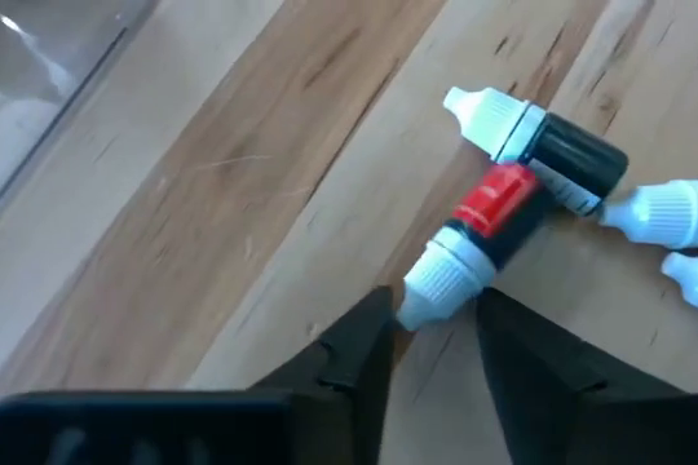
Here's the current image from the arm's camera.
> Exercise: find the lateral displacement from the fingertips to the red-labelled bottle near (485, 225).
right by 1.0cm
